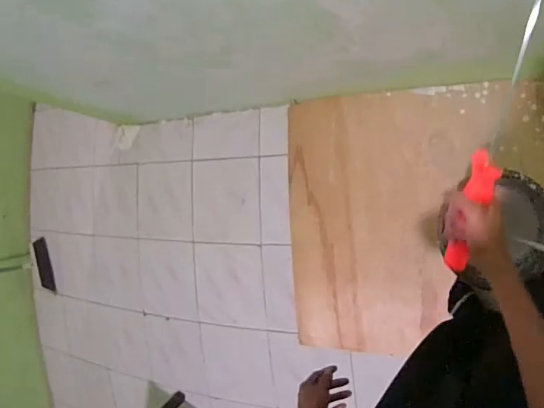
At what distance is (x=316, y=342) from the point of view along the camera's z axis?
5.186ft

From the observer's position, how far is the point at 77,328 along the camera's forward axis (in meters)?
2.223

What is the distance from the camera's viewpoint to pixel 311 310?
5.188 feet

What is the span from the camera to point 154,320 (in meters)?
1.958

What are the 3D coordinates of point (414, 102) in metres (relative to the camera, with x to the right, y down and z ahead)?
(0.452, -0.326, 1.431)

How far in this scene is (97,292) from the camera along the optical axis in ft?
7.026

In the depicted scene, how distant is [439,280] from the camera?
134.2 centimetres

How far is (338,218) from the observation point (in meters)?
1.529

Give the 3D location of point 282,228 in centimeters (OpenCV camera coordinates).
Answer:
(3.6, 8.1, 160.9)

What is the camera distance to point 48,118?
2.311m

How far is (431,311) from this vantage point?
4.563 feet

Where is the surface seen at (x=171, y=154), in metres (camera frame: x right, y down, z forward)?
(-0.414, -0.181, 1.870)
